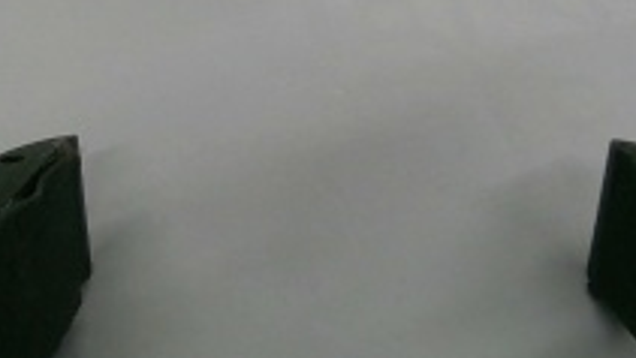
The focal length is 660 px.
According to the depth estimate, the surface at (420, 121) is 17.0 cm from the camera.
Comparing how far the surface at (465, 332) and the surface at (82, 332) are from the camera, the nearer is the surface at (82, 332).
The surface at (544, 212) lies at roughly 16.4 cm from the camera.
